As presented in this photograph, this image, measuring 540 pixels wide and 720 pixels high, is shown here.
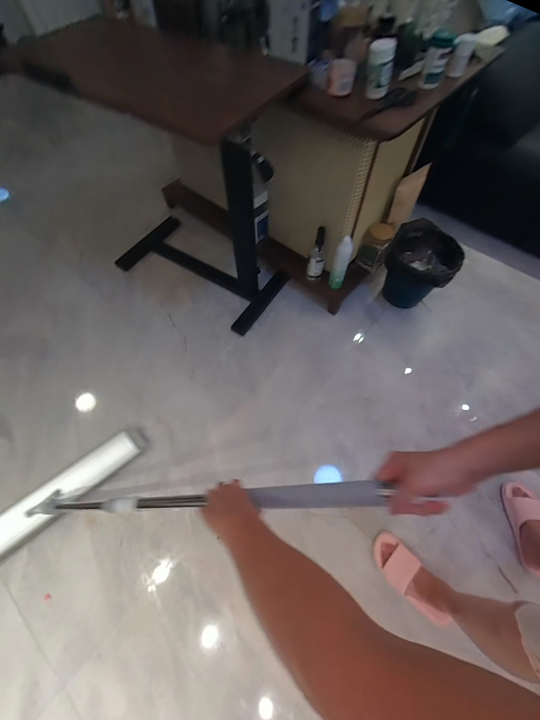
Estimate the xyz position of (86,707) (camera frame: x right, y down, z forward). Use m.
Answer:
(-0.472, 0.893, 0.738)

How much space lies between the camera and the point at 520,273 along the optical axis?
1388mm

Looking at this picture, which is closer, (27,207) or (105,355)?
(105,355)

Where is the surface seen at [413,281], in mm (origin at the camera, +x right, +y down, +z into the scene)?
(534, -293, 1070)

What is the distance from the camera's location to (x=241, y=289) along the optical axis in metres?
1.331

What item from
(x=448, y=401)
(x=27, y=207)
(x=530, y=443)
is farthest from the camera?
(x=27, y=207)

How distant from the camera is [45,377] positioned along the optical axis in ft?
3.735

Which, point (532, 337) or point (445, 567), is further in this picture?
point (532, 337)

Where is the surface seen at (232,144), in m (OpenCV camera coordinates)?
(-0.099, -0.568, 0.759)

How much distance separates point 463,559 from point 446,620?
0.183m

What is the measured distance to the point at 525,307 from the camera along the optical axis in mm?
1316

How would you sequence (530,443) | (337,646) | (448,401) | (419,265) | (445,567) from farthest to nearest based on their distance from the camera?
(419,265) → (448,401) → (445,567) → (530,443) → (337,646)

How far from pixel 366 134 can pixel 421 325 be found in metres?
0.823

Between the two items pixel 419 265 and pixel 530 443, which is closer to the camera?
pixel 530 443

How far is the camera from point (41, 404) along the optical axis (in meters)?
1.073

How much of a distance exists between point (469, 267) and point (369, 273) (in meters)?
0.511

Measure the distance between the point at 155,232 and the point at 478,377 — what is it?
1.657 m

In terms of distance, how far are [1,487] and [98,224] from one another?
1185 millimetres

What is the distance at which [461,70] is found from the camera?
765 millimetres

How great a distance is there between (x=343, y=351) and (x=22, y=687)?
56.00 inches

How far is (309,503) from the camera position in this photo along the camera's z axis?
41.7 centimetres

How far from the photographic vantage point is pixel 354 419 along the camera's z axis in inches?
42.13

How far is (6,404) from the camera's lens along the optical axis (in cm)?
114.0
